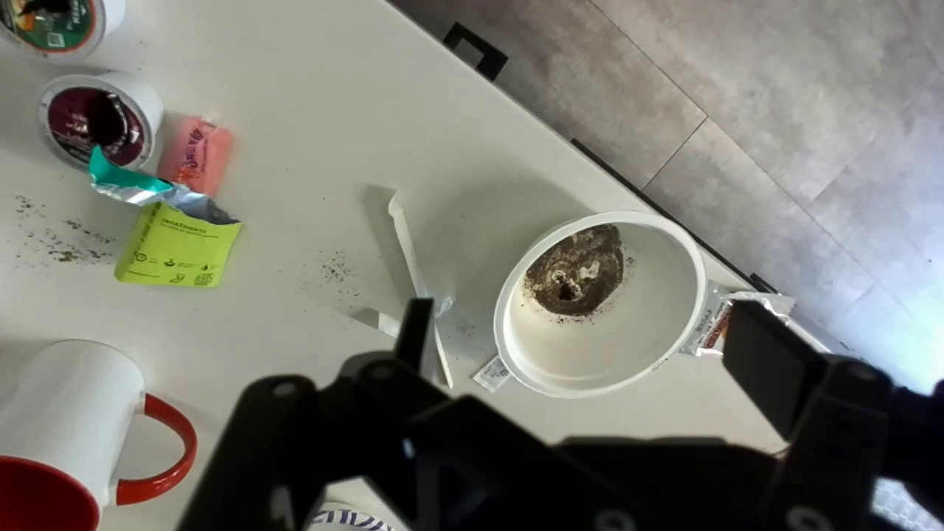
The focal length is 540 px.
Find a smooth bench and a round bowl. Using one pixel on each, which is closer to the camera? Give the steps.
Smooth bench: at (317, 140), depth ~ 33.3 cm
Round bowl: at (649, 317), depth ~ 41.9 cm
Comparison: 33.3 < 41.9
Closer to the camera: smooth bench
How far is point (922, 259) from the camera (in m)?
1.69
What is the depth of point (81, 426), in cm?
31.6
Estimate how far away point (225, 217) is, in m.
0.33
